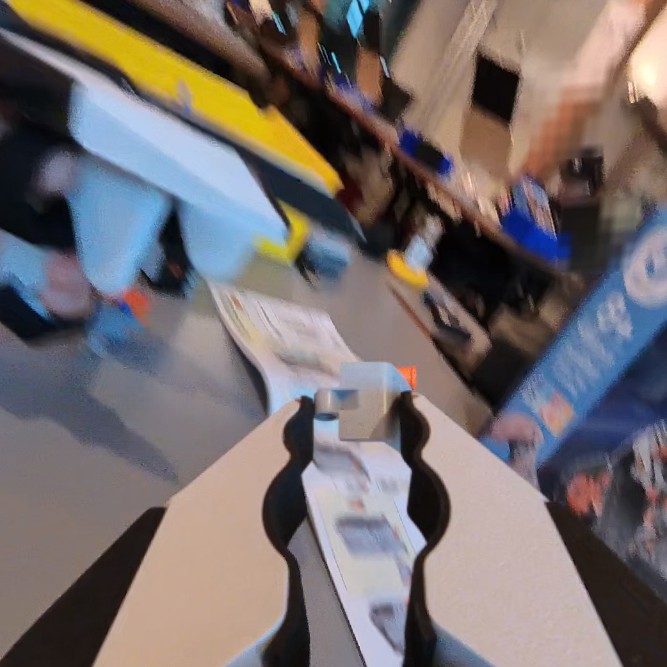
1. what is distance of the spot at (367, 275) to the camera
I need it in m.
It's roughly 0.743 m from the lens.
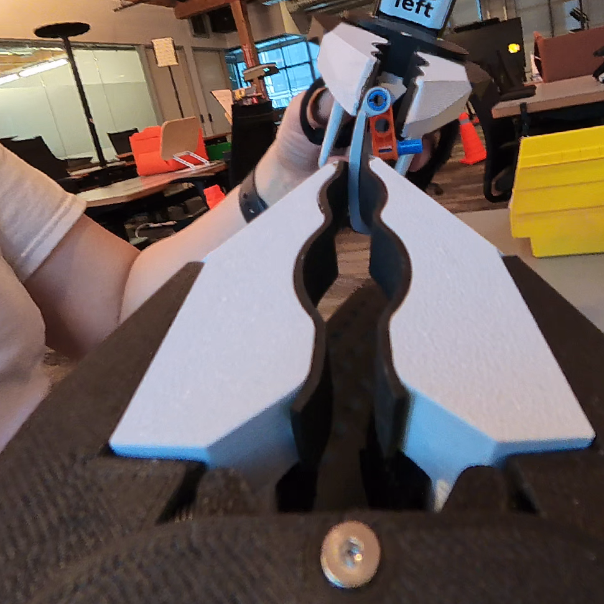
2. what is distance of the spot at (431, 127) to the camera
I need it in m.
It's roughly 0.165 m from the lens.
